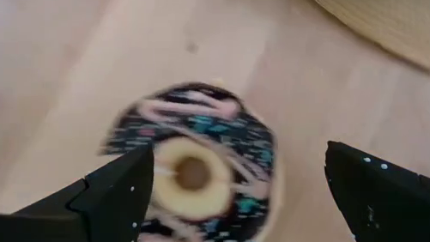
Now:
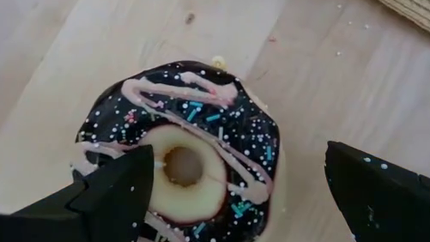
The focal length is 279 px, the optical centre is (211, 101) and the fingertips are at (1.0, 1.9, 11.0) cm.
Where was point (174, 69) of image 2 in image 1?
[181, 89]
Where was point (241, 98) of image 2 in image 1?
[240, 111]
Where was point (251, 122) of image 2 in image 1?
[250, 130]
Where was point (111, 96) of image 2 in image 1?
[128, 114]
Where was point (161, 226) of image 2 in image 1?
[177, 226]
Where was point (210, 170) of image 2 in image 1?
[217, 173]
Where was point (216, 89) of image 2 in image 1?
[218, 104]
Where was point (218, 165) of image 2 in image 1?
[223, 168]
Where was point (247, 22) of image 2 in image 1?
[241, 49]
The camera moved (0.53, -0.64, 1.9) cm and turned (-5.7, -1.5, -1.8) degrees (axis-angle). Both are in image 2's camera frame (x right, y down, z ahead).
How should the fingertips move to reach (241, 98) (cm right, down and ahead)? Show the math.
In image 1: (240, 111)
Lens distortion: small
Without the rotation = (240, 111) rotated by (5.7, 1.5, 1.8) degrees = (248, 84)
Shift in y = 84 − 98 = -14 px
Pixels from centre = 84 − 101 = -17 px
Depth = (focal length × move down − pixels from centre × move ahead) ÷ shift = (279 × (-0.64) − (-17) × 1.9) ÷ (-14) = (-178.56 − (-32.3)) ÷ (-14) = -146.26 ÷ (-14) = 10.4 cm
Right of the camera = (x − centre x) × depth ÷ focal length = (241 − 211) × 10.4 ÷ 279 = 1.1 cm
Down from the camera = (y − centre y) × depth ÷ focal length = (98 − 101) × 10.4 ÷ 279 = -0.1 cm
Offset = (right, down, depth) − fingertips = (1.1, -0.1, 10.4) − (1.0, 1.9, 11.0) = (0.1, -2.0, -0.6) cm
Is that point where the fingertips would close? no
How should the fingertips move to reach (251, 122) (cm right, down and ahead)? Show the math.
In image 1: (250, 130)
Lens distortion: small
Without the rotation = (250, 130) rotated by (5.7, 1.5, 1.8) degrees = (257, 104)
Shift in y = 104 − 122 = -18 px
Pixels from centre = 104 − 101 = 3 px
Depth = (focal length × move down − pixels from centre × move ahead) ÷ shift = (279 × (-0.64) − 3 × 1.9) ÷ (-18) = (-178.56 − 5.7) ÷ (-18) = -184.26 ÷ (-18) = 10.2 cm
Right of the camera = (x − centre x) × depth ÷ focal length = (251 − 211) × 10.2 ÷ 279 = 1.5 cm
Down from the camera = (y − centre y) × depth ÷ focal length = (122 − 101) × 10.2 ÷ 279 = 0.8 cm
Offset = (right, down, depth) − fingertips = (1.5, 0.8, 10.2) − (1.0, 1.9, 11.0) = (0.5, -1.1, -0.8) cm
Is that point where the fingertips would close? maybe
